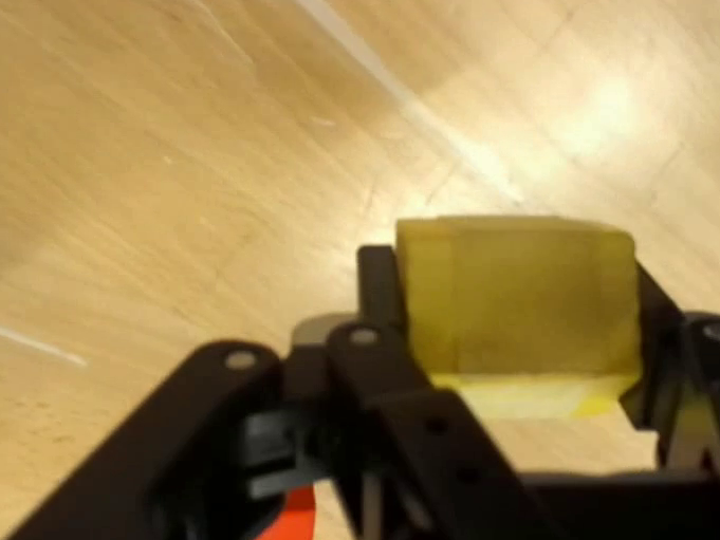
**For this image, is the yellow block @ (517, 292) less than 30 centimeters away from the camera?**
yes

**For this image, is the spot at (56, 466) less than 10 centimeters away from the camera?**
no

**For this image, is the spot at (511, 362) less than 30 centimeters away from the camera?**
yes

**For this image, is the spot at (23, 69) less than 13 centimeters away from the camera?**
no

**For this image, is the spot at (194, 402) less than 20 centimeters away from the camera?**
yes

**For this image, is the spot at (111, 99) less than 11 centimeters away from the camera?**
no

